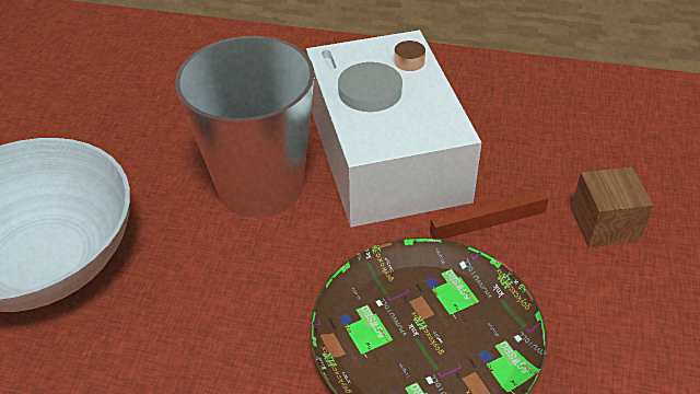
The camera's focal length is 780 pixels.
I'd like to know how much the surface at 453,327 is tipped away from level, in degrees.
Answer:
0°
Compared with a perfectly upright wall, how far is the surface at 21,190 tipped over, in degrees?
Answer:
42°
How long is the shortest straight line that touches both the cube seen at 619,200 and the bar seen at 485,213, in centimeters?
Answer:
2 centimetres
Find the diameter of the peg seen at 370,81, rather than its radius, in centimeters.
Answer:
5 centimetres
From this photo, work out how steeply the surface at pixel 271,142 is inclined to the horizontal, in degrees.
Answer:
82°
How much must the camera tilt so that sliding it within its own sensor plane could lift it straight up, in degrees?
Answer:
46°
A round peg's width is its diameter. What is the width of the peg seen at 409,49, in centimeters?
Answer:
2 centimetres
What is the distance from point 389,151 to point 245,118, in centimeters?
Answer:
10 centimetres
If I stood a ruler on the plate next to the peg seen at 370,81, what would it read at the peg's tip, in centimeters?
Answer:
1 centimetre
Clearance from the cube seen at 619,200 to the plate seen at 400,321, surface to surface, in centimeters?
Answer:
6 centimetres
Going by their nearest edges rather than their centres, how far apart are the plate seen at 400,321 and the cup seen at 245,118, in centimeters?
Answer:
7 centimetres
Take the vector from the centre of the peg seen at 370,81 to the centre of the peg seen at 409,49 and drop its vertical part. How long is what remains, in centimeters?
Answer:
5 centimetres
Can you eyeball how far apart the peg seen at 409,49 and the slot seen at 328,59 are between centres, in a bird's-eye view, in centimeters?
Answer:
6 centimetres
